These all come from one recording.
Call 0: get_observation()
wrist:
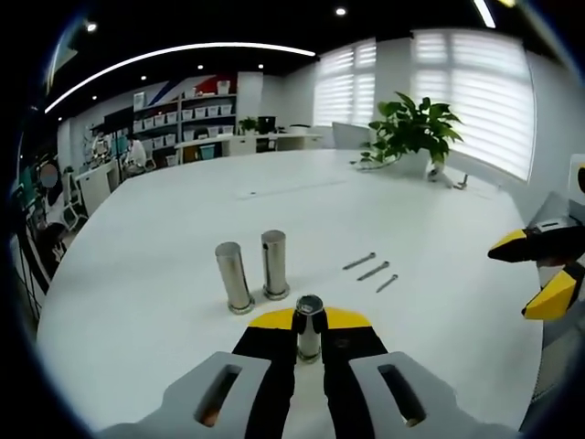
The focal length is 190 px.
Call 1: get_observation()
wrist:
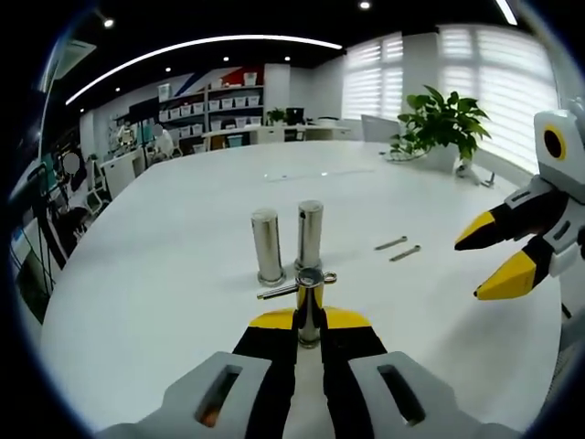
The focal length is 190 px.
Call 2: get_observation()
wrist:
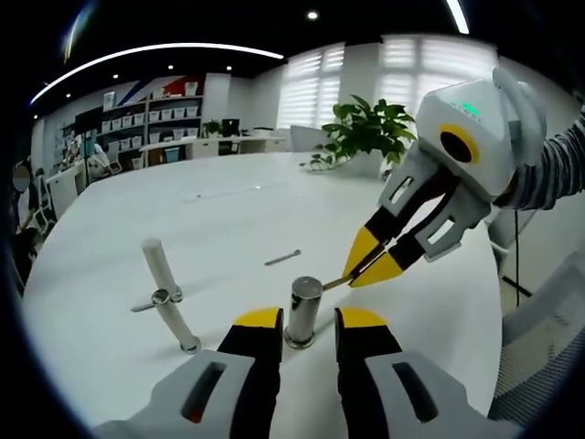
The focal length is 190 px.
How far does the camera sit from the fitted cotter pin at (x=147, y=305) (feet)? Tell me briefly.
Depth: 0.4ft.

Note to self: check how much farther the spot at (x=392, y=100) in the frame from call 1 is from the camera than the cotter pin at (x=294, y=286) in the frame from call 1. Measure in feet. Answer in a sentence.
The spot at (x=392, y=100) in the frame from call 1 is 7.6ft farther back.

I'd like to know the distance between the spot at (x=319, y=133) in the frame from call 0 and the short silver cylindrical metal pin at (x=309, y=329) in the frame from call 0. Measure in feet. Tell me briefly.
Looks like 12.0ft.

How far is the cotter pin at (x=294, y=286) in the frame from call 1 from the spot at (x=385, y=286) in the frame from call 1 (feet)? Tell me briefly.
Around 0.3ft.

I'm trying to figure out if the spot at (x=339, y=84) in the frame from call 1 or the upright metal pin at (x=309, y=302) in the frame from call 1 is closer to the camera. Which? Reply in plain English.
Going with the upright metal pin at (x=309, y=302) in the frame from call 1.

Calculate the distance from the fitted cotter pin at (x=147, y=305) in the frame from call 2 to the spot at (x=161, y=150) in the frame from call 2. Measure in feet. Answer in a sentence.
My estimate is 15.8ft.

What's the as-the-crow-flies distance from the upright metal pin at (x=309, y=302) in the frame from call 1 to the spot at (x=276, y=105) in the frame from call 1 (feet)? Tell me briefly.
Approximately 17.3ft.

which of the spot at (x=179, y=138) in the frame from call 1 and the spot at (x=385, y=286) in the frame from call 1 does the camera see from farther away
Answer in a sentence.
That would be the spot at (x=179, y=138) in the frame from call 1.

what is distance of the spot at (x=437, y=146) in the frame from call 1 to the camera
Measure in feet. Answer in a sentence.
The depth is 1.9ft.

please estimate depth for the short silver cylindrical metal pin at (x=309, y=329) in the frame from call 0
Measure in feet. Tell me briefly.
Estimated at 0.3ft.

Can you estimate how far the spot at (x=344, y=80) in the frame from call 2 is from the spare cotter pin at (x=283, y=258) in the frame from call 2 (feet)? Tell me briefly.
Somewhere around 10.6ft.

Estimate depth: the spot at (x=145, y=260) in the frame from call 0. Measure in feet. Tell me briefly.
Roughly 0.6ft.

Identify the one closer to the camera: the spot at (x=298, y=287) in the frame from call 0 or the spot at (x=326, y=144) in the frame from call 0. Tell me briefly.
Closer: the spot at (x=298, y=287) in the frame from call 0

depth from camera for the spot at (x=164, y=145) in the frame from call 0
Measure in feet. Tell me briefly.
Close to 11.5ft.

